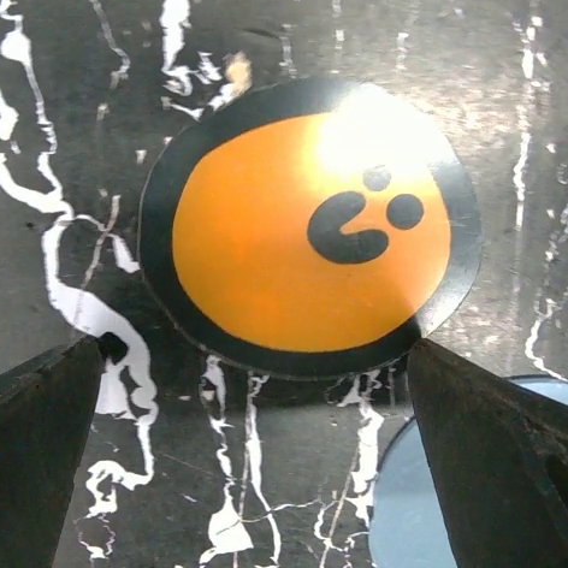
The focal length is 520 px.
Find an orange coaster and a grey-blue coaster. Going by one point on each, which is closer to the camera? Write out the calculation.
Orange coaster: at (309, 225), depth ≈ 13.9 cm
Grey-blue coaster: at (409, 544), depth ≈ 17.2 cm
Compare the depths: 13.9 < 17.2
Answer: orange coaster
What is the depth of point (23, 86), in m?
0.130
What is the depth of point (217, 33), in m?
0.126
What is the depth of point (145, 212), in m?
0.140
